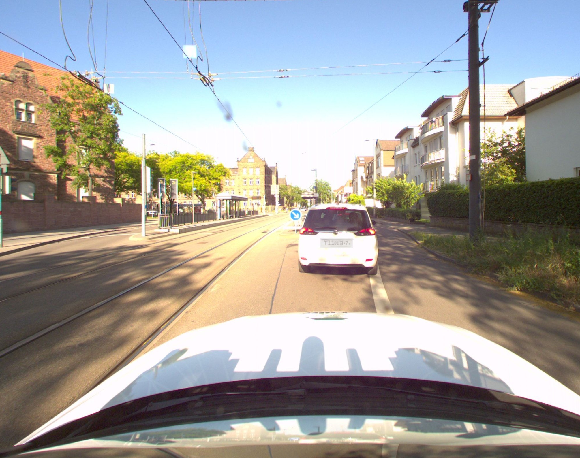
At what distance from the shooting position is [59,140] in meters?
33.0

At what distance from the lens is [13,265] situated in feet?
30.7

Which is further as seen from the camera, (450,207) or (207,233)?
(207,233)

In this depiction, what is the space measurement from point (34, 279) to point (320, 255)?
670cm

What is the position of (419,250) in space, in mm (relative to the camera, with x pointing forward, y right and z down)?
(9701, 4717, 764)

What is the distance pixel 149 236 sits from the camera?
51.8ft

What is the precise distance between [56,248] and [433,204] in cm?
1961

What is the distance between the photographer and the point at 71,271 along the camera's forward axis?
8.14 metres

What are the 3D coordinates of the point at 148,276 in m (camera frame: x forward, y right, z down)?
(7.07, -3.24, 1.05)

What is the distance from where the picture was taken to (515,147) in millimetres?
17189

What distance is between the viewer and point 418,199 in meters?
27.1

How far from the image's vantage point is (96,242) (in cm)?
1443

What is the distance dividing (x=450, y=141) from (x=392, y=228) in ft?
35.7

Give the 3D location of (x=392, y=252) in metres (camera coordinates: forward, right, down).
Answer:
(9.31, 3.57, 0.79)

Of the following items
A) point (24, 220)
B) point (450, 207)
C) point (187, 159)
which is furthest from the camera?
point (187, 159)

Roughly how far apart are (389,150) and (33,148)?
48.0 meters

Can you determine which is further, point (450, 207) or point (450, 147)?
point (450, 147)

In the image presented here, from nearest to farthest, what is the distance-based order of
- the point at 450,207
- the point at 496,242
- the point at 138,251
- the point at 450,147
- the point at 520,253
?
the point at 520,253 → the point at 496,242 → the point at 138,251 → the point at 450,207 → the point at 450,147

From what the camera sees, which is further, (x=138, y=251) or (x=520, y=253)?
(x=138, y=251)

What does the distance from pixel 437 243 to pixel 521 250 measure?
15.2ft

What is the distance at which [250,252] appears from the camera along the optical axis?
9836 mm

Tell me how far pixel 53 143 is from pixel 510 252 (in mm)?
44893

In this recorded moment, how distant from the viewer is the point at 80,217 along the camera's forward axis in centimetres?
2587
